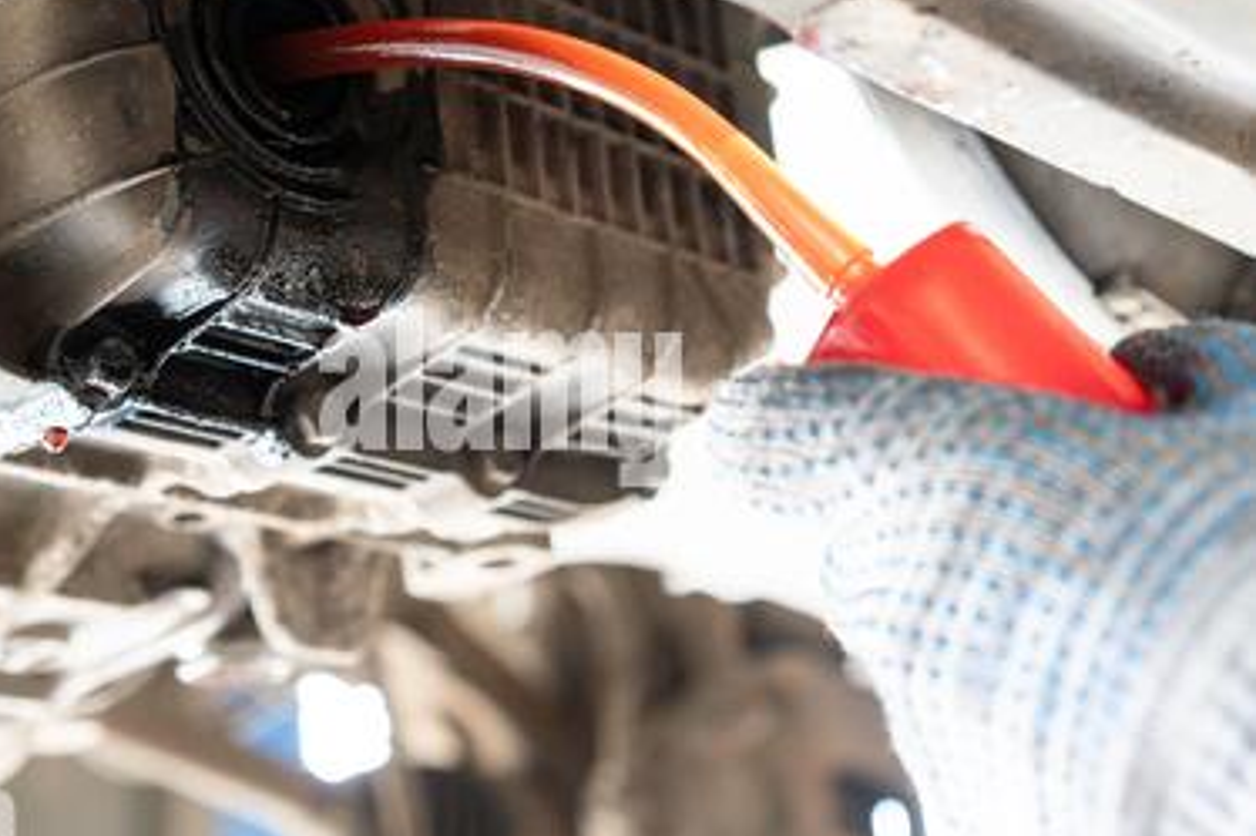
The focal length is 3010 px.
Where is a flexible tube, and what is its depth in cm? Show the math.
Location: (616, 88)
Endpoints: (273, 41), (871, 256)
Apparent span = sqrt((871 - 273)^2 + (256 - 41)^2) = 635 px
Real span ≈ 15.0 cm
Distance = focal length * real span / apparent span = 3010 * 15.0 / 635 = 71.1 cm
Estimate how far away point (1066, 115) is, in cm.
75.1
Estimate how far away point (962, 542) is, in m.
0.600
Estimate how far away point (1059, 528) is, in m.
0.593
